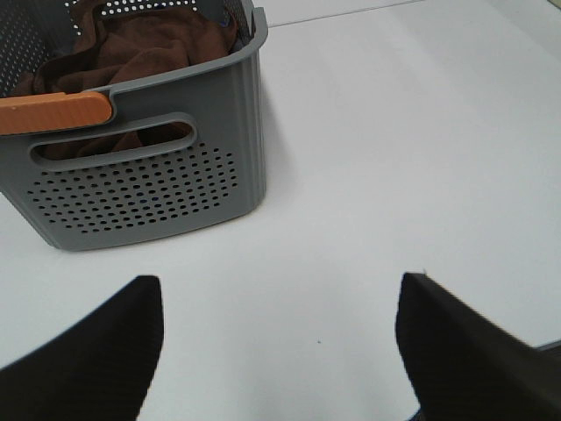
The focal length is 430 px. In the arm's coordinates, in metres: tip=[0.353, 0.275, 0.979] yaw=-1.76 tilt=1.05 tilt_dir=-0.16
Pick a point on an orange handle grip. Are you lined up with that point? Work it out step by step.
Orange handle grip: pixel (53, 111)
Where the gripper would land if it went straight down: below the picture
Error right in the picture ≈ -0.147 m
Error up in the picture ≈ 0.168 m
Picture right, in the arm's axes = (cos(yaw), sin(yaw)) = (cos(-1.76), sin(-1.76)) = (-0.188, -0.982)
Picture up, in the arm's axes = (-sin(yaw), cos(yaw)) = (0.982, -0.188)
Move = error right × picture right + error up × picture up = -0.147 × (-0.188, -0.982) + 0.168 × (0.982, -0.188) = (0.193, 0.113) m
Goal = tip + move = (0.353, 0.275) + (0.193, 0.113) = (0.546, 0.388) m
Length of the move = √(0.193² + 0.113²) = 0.224 m
Lined up (within 0.02 m)? 0.224 ≥ 0.02, so no
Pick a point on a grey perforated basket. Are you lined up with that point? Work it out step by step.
Grey perforated basket: pixel (150, 189)
Where the gripper would land if it went straight down: below the picture
Error right in the picture ≈ -0.118 m
Error up in the picture ≈ 0.189 m
Picture right, in the arm's axes = (cos(yaw), sin(yaw)) = (cos(-1.76), sin(-1.76)) = (-0.188, -0.982)
Picture up, in the arm's axes = (-sin(yaw), cos(yaw)) = (0.982, -0.188)
Move = error right × picture right + error up × picture up = -0.118 × (-0.188, -0.982) + 0.189 × (0.982, -0.188) = (0.208, 0.080) m
Goal = tip + move = (0.353, 0.275) + (0.208, 0.080) = (0.561, 0.355) m
Length of the move = √(0.208² + 0.080²) = 0.223 m
Lined up (within 0.02 m)? 0.223 ≥ 0.02, so no
